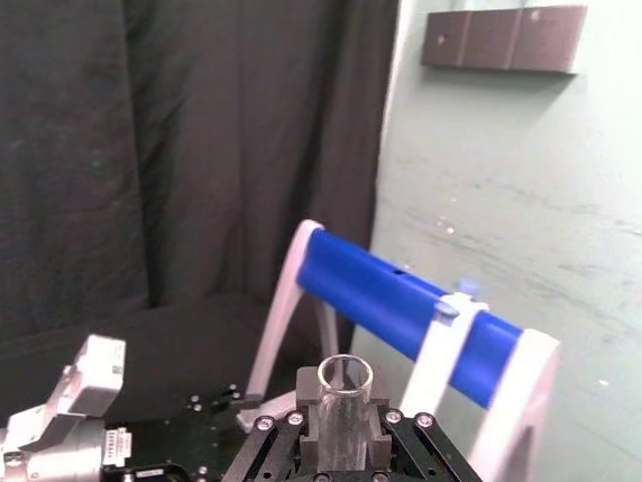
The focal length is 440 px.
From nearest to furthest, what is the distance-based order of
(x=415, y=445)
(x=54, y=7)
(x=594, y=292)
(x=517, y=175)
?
(x=415, y=445) < (x=54, y=7) < (x=594, y=292) < (x=517, y=175)

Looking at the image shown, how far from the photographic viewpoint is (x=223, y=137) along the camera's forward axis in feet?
2.570

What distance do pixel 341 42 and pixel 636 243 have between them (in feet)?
1.906

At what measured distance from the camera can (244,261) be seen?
35.88 inches

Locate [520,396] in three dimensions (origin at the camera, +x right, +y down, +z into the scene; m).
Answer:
(0.147, 0.114, 0.330)

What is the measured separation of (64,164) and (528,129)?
72.0 centimetres

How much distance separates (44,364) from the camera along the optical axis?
65.5cm

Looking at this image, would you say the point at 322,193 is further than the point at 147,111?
Yes

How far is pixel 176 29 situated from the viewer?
677mm

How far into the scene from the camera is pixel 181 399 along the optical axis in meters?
0.625

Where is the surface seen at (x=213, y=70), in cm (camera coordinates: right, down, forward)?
(-17.9, -28.5, 72.7)

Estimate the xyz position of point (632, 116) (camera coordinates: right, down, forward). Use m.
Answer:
(0.419, -0.168, 0.602)

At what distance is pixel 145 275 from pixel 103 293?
0.249 ft

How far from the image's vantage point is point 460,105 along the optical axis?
0.796 metres

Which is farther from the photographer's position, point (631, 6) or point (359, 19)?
point (359, 19)

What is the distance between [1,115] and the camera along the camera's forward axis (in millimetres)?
580

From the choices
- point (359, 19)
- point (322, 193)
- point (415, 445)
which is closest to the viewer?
point (415, 445)

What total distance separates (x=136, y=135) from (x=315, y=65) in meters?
0.340

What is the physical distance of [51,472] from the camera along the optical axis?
344 millimetres

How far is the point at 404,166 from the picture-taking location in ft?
3.022

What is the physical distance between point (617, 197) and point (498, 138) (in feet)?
0.663

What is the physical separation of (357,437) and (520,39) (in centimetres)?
71.1

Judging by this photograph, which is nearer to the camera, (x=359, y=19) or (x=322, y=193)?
(x=359, y=19)
